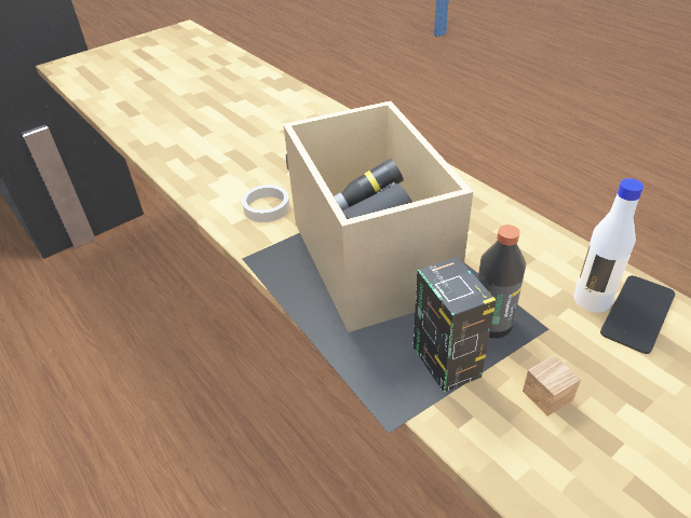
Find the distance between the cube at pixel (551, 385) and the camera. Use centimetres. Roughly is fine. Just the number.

81

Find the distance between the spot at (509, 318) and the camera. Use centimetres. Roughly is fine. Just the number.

91

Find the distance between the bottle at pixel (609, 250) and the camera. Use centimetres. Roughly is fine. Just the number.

88

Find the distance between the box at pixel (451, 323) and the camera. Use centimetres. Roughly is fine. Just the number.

76

